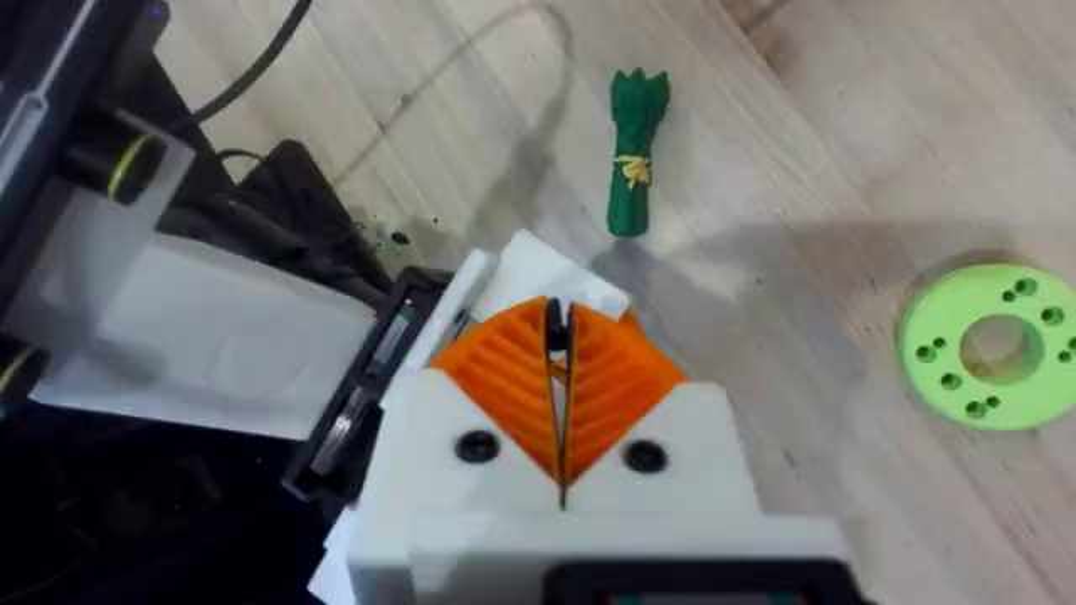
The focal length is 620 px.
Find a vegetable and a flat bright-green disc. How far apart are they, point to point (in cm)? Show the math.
Vegetable: at (638, 153), depth ≈ 37.1 cm
Flat bright-green disc: at (991, 343), depth ≈ 33.8 cm
Offset across the image ≈ 22.0 cm
Depth offset = 37.1 - 33.8 = 3.3 cm
Distance = √(offset across the image² + depth offset²) = √(22.0² + 3.3²) = 22.2 cm
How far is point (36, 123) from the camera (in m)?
0.14
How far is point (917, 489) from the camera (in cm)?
35.8
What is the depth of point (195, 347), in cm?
19.1
